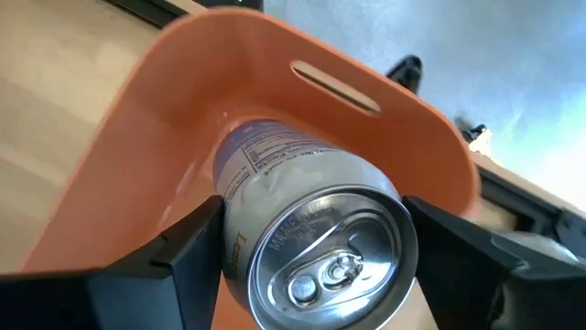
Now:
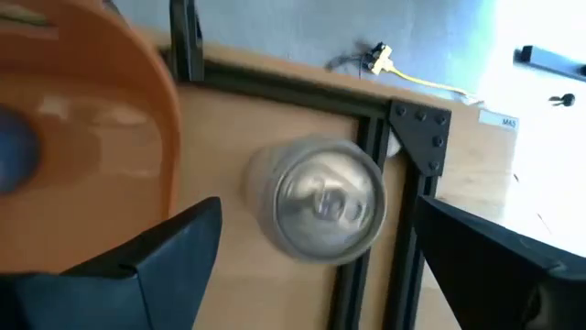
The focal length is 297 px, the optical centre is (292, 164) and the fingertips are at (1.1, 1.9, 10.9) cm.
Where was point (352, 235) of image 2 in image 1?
out of view
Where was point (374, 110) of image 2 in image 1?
[540, 215]
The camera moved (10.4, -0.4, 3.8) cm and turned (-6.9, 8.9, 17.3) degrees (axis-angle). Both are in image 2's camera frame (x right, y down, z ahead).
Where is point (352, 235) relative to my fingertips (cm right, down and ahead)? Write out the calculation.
Match in image 1: out of view, so can't triangulate
Depth ≈ 13.5 cm
Right of the camera = (x - centre x) · depth / focal length = (352 - 292) · 13.5 / 297 = 2.7 cm
Down from the camera = (y - centre y) · depth / focal length = (235 - 164) · 13.5 / 297 = 3.2 cm
From the fingertips = (right, down, depth) - fingertips = (2.7, 3.2, 13.5) - (1.1, 1.9, 10.9) = (1.6, 1.3, 2.6) cm
Between the fingers? no
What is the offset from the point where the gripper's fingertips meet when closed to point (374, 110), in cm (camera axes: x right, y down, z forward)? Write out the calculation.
Match in image 1: (540, 215)
Lens distortion: small
With the camera's turn undone = (540, 215) rotated by (6.9, -8.9, -17.3) degrees = (469, 114)
Parallax in x = 469 - 374 = 95 px
Pixels from centre = 469 - 292 = 177 px
Depth = (focal length · move right - pixels from centre · move ahead) / parallax = (297 · 10.4 - 177 · 3.8) / 95 = (3088.8 - 672.6) / 95 = 2416.2 / 95 = 25.4 cm
Right of the camera = (x - centre x) · depth / focal length = (374 - 292) · 25.4 / 297 = 7.0 cm
Down from the camera = (y - centre y) · depth / focal length = (110 - 164) · 25.4 / 297 = -4.6 cm
From the fingertips = (right, down, depth) - fingertips = (7.0, -4.6, 25.4) - (1.1, 1.9, 10.9) = (5.9, -6.5, 14.5) cm
Between the fingers? no
